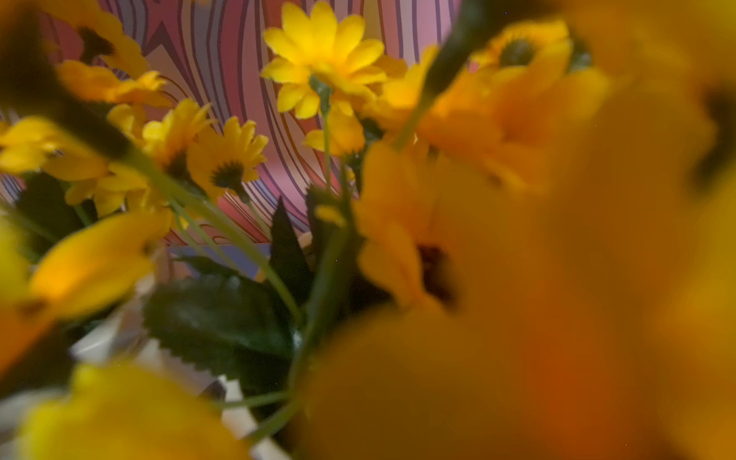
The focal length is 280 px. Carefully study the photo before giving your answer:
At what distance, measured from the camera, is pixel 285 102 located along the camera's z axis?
0.149 metres

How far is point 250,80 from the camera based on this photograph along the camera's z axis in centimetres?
33.3

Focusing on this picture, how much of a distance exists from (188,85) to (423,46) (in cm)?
27.8

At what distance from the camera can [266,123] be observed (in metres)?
0.362

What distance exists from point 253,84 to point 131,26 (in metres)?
0.128

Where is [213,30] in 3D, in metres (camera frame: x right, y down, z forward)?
(-0.167, -0.201, 0.303)

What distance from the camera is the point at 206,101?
34.4 cm

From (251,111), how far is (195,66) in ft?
0.230

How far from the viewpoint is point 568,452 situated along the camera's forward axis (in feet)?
0.156

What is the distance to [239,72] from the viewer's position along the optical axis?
328mm

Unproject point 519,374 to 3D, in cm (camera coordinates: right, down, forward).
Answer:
(2.8, 2.5, 5.1)

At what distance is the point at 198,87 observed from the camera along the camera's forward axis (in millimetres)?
335

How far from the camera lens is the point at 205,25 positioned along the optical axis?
0.301 meters

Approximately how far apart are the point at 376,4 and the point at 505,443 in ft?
1.161

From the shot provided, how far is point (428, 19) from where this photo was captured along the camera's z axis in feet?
0.996

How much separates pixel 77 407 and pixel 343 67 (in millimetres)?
144

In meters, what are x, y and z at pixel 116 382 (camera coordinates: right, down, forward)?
(-0.045, 0.025, 0.049)
